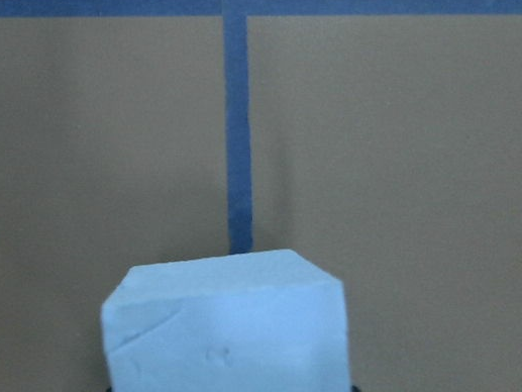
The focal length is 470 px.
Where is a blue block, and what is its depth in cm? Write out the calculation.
Location: (253, 321)
Edges: (102, 320), (345, 320)
Apparent size = 345 - 102 = 243 px
Physical size ≈ 6.0 cm
Distance from the camera = focal length · physical size / apparent size = 470 · 6.0 / 243 = 11.6 cm
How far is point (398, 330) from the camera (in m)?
0.184
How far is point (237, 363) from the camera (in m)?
0.115
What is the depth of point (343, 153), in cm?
19.2
